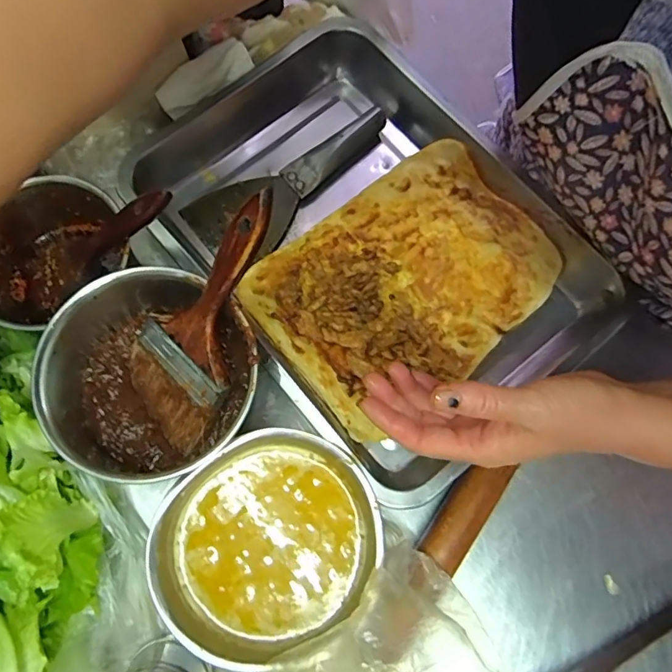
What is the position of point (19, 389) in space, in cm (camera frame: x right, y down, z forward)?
(-25.9, 4.4, 38.8)

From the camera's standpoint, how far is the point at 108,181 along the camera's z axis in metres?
0.479

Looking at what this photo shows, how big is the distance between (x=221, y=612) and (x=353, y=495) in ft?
0.403

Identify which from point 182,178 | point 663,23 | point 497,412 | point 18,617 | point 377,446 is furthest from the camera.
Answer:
point 182,178

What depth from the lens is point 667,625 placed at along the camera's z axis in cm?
36.4

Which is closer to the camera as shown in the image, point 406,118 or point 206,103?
point 206,103

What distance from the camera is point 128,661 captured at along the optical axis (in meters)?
0.347

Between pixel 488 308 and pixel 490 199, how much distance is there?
10.2 cm

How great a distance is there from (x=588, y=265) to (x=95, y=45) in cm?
39.0

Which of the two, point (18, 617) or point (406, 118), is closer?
point (18, 617)

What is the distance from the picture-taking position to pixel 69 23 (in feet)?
0.740

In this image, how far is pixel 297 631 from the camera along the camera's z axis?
0.325 metres

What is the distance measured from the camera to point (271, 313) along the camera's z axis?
17.83 inches

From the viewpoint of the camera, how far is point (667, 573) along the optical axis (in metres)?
0.391

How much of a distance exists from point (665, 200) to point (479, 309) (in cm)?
21.9

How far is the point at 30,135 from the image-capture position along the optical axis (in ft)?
0.805

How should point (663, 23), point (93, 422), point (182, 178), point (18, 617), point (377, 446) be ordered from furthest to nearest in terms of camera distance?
1. point (182, 178)
2. point (377, 446)
3. point (93, 422)
4. point (18, 617)
5. point (663, 23)

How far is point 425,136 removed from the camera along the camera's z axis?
1.738ft

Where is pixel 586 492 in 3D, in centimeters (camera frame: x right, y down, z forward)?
(20.5, 13.0, 41.3)

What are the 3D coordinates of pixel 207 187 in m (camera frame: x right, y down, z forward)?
(-0.127, -0.145, 0.491)

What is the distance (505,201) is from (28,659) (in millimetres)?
506
